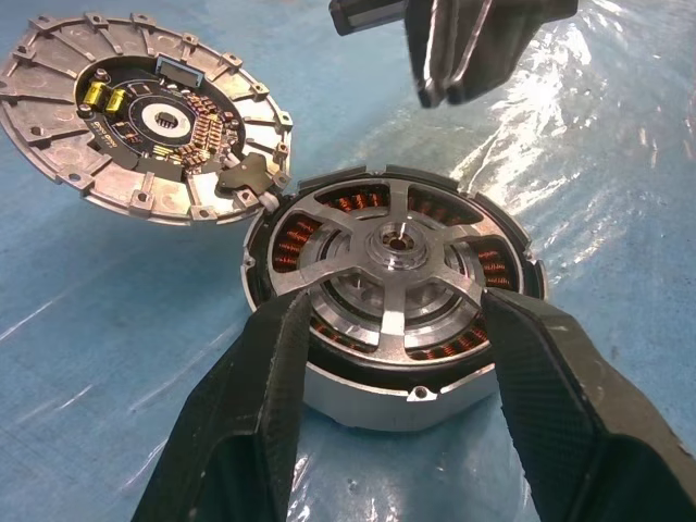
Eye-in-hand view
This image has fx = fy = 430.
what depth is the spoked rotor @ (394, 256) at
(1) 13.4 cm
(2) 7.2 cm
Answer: 1
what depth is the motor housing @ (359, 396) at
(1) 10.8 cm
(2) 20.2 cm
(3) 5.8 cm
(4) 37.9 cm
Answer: 1
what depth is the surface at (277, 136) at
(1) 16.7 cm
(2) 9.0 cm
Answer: 1
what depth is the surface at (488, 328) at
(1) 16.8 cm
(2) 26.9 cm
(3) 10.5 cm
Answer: 3
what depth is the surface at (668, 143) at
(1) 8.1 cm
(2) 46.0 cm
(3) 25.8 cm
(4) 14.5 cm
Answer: 3
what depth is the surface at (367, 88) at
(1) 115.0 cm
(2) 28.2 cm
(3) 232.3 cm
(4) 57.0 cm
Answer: 2
